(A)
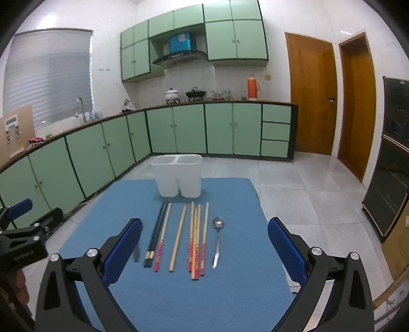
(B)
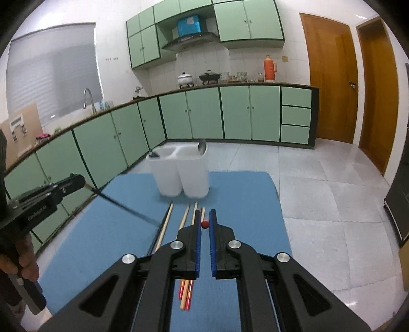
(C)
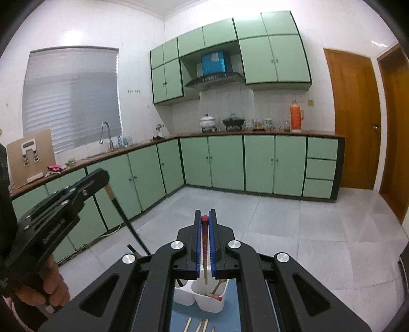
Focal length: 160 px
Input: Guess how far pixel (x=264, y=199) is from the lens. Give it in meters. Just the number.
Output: 1.76
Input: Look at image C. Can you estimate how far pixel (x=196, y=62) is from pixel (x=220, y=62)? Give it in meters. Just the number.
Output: 0.58
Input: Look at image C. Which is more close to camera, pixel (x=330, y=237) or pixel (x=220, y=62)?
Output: pixel (x=330, y=237)
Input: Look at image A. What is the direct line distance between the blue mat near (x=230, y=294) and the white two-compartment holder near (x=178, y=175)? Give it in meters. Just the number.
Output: 0.34
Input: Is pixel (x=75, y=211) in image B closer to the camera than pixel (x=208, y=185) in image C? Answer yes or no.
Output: yes
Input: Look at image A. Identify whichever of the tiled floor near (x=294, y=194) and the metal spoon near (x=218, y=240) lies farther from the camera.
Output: tiled floor
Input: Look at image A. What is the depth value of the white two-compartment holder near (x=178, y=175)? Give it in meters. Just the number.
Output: 0.46
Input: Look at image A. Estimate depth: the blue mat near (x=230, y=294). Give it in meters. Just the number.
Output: 0.22
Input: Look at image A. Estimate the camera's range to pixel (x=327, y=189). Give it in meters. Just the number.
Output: 1.25
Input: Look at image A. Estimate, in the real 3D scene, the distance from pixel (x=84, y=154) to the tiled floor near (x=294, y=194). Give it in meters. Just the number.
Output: 2.06
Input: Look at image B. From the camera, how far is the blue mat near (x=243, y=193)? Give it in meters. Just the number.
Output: 0.39
